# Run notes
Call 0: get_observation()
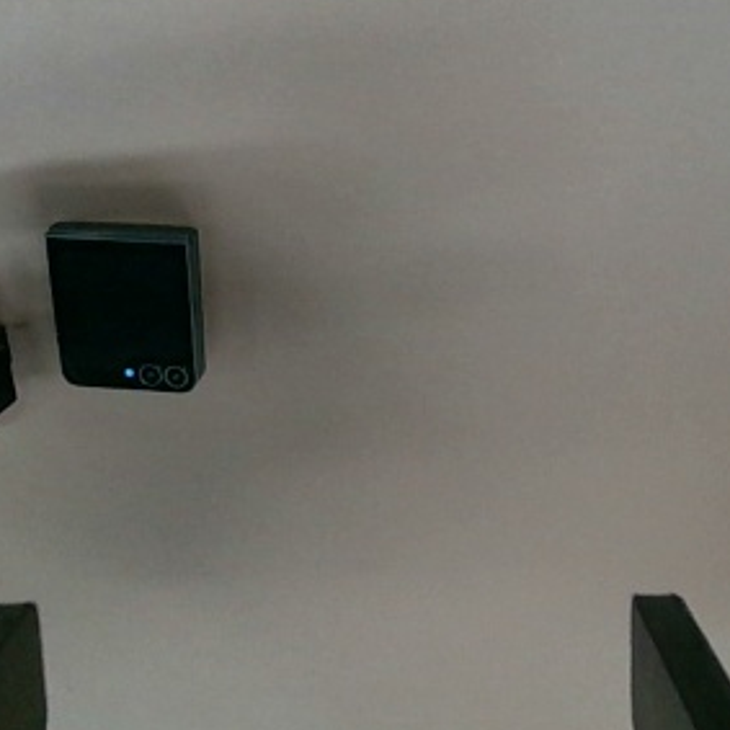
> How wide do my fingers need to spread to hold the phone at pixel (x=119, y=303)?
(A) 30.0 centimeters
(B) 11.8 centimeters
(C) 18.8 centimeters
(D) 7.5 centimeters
(D)
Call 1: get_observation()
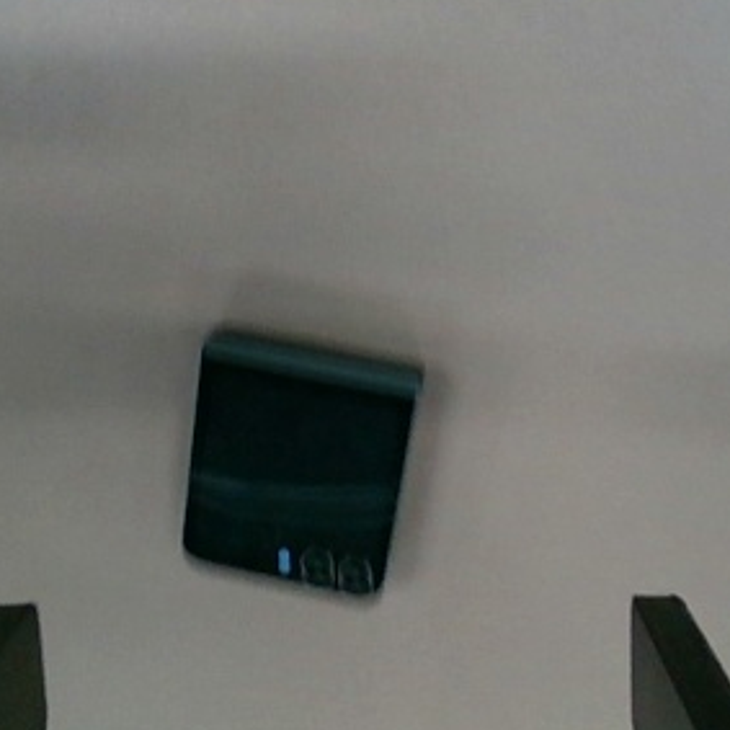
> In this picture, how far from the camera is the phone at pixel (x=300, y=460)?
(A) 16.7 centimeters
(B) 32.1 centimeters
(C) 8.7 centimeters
(B)
